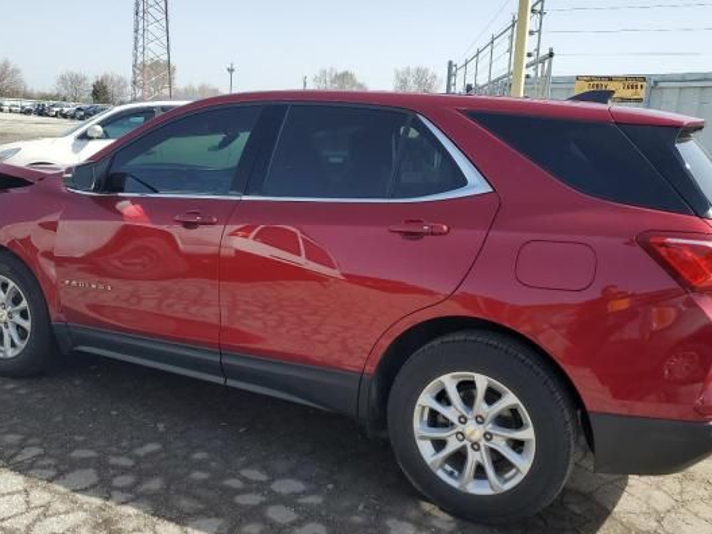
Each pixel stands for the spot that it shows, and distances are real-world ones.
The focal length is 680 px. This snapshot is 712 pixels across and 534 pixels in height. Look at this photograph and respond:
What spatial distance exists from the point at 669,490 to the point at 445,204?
1.74m

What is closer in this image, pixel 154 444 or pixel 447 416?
pixel 447 416

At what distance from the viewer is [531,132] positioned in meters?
2.73

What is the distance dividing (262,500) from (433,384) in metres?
0.89

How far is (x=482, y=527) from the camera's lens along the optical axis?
2787mm

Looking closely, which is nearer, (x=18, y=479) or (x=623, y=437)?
(x=623, y=437)

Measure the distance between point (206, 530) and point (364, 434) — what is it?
1.15m

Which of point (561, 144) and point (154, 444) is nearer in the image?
point (561, 144)

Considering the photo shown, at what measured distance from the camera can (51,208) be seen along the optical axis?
3.84 metres

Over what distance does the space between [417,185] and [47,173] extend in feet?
7.83

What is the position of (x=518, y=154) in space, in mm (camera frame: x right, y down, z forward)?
(650, -451, 2710)

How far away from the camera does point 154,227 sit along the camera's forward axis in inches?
135

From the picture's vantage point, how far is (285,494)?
9.73 ft

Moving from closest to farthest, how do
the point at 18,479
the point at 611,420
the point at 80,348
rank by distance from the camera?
1. the point at 611,420
2. the point at 18,479
3. the point at 80,348

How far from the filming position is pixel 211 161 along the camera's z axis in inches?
138

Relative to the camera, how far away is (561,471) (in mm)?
2580

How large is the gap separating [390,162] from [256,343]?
3.47ft

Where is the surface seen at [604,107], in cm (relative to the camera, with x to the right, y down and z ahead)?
(100, -64, 272)

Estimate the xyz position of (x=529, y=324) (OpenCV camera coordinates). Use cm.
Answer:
(65, 21, 255)

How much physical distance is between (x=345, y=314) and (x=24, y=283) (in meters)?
2.14

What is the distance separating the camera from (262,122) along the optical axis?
10.9 feet

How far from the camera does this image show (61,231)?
3.79 m

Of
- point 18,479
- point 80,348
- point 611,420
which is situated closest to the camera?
point 611,420
